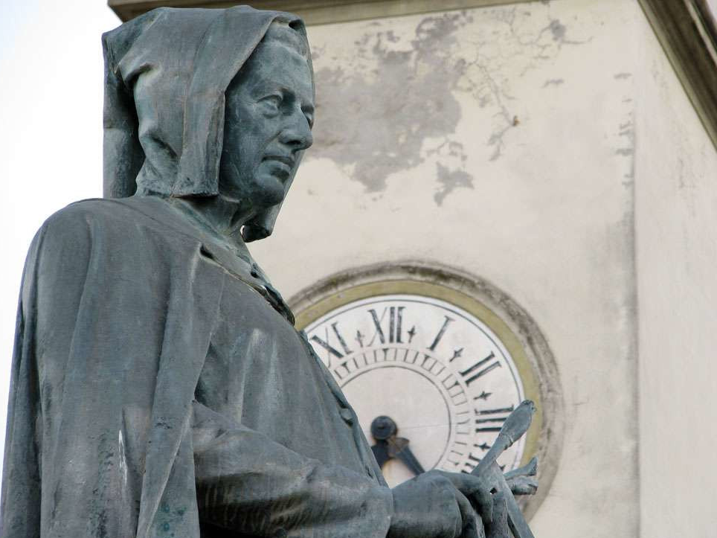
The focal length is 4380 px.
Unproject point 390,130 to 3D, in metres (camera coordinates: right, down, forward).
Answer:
(0.16, -0.69, 21.80)

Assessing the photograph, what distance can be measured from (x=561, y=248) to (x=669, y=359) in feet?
2.90

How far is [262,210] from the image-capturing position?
619 centimetres

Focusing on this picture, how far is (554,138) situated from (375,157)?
36.3 inches

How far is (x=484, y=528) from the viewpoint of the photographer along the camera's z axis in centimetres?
597

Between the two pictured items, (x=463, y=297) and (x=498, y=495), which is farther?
(x=463, y=297)

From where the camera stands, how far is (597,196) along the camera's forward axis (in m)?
21.5

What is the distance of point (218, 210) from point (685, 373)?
1614 cm

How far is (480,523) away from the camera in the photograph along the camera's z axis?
591cm

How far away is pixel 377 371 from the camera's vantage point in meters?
21.6

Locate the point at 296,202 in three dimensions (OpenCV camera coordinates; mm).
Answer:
(-311, -332, 21965)

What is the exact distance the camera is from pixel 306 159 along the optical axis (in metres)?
22.1

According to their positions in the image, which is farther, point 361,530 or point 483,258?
point 483,258

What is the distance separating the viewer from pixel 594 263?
2140 cm

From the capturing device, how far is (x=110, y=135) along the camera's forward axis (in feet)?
20.4

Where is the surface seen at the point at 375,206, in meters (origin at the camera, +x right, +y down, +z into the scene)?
(0.08, -0.31, 21.88)

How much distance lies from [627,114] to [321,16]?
180 cm

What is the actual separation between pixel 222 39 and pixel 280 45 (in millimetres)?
127

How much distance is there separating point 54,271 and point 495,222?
1583 centimetres

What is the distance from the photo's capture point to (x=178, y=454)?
18.3ft

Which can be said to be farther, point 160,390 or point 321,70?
point 321,70
